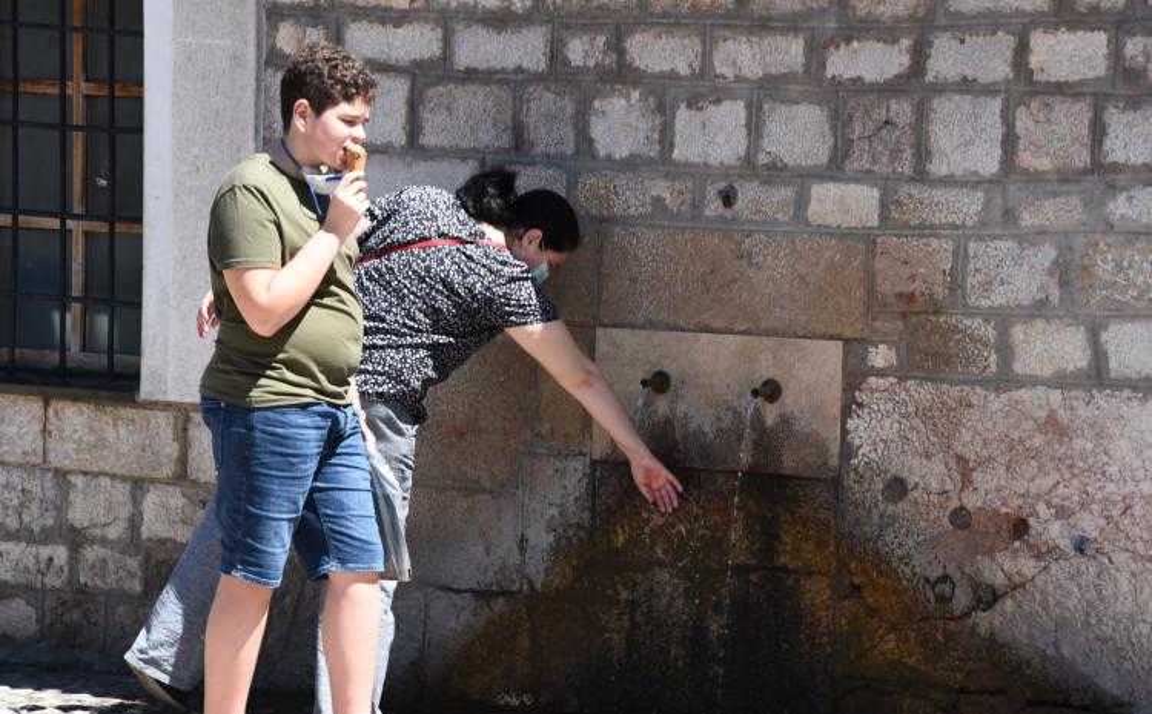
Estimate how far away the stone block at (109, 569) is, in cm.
1088.4
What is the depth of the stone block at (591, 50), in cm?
983.9
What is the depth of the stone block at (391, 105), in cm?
1018.5
